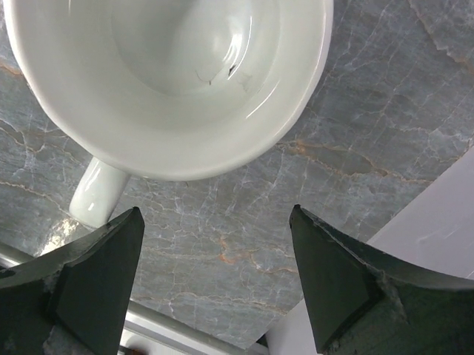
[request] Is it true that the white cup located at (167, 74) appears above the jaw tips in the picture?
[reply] Yes.
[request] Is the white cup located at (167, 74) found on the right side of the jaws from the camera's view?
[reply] No.
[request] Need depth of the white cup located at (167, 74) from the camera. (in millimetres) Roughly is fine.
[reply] 172 millimetres.
